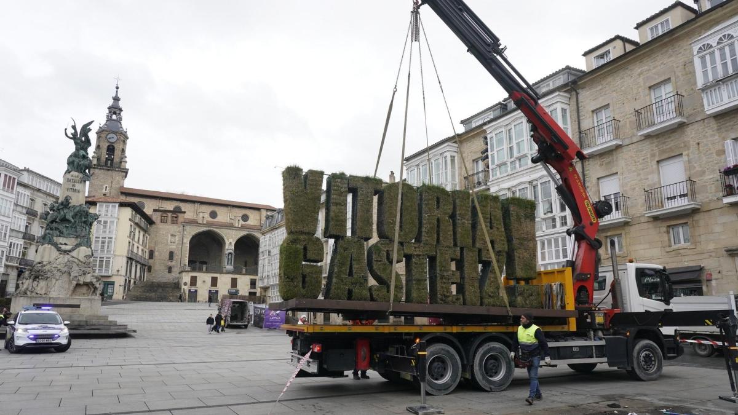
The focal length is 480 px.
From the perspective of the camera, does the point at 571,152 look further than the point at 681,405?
Yes

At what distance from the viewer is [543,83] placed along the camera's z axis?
30.5 m

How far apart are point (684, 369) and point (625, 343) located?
4.18m

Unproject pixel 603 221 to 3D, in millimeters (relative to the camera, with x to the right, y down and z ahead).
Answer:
(11746, 708, 24266)

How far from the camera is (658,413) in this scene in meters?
8.05

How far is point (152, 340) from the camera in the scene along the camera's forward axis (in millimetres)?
25953

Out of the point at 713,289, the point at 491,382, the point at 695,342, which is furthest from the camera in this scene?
the point at 713,289

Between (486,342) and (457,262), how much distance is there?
1963 millimetres

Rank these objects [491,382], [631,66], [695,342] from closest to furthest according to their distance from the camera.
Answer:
[491,382] < [695,342] < [631,66]

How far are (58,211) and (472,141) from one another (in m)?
26.6

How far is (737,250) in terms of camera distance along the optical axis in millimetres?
19188

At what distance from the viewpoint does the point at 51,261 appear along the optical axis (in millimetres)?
27188

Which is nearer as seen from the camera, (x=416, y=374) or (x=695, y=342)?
(x=416, y=374)

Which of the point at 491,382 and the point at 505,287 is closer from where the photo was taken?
the point at 491,382

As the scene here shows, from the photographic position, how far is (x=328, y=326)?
9250 millimetres

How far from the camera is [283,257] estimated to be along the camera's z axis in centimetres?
959

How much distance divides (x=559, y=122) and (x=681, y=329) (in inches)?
527

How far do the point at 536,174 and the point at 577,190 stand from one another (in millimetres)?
15007

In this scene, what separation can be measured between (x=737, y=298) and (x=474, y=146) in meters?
19.0

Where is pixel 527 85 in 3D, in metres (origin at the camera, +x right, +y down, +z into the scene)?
(4.18, -3.21, 12.78)

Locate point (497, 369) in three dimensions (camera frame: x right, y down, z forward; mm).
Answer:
(2800, 3532, 10586)

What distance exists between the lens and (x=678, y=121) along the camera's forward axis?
2158 cm

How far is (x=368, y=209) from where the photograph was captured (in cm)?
1065
